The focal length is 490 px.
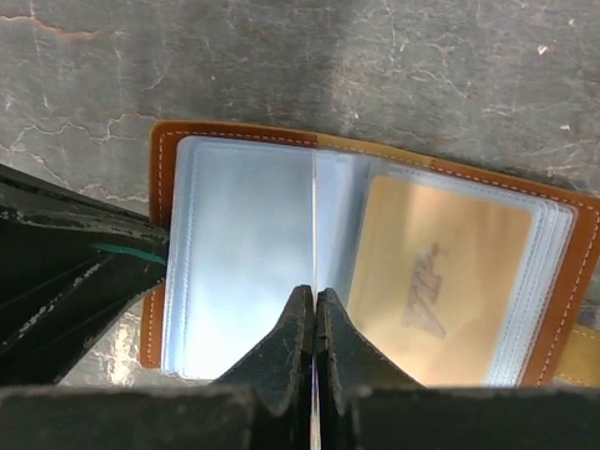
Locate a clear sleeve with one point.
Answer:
(236, 253)

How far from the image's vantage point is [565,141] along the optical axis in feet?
0.513

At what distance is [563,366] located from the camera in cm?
16.4

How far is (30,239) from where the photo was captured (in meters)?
0.125

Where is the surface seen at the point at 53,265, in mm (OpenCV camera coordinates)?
(-67, 11, 134)

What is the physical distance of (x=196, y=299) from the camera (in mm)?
173

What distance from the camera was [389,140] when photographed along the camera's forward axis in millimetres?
175

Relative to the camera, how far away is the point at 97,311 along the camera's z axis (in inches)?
6.03

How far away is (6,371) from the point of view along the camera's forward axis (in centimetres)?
12.9

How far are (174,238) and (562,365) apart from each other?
14.1cm

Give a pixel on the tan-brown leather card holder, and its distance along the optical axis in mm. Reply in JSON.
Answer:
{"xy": [572, 258], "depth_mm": 153}

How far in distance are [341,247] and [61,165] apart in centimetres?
13.6

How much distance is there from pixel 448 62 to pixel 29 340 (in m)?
0.153

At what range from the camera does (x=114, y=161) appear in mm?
214

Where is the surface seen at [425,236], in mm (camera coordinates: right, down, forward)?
(44, 4, 166)

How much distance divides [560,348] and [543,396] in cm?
14.8

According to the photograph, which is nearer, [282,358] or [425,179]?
[282,358]

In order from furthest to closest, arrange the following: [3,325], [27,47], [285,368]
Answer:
[27,47] → [3,325] → [285,368]

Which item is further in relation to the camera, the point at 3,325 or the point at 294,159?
the point at 294,159
